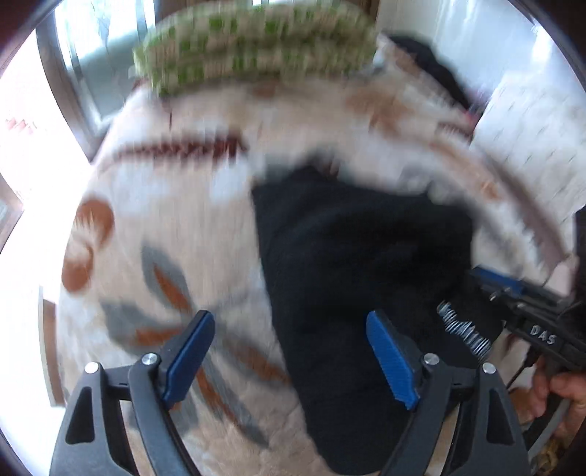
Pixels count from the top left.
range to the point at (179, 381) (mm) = 65
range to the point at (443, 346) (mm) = 113
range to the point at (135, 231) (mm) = 170
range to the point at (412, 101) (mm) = 328
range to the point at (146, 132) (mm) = 238
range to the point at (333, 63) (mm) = 332
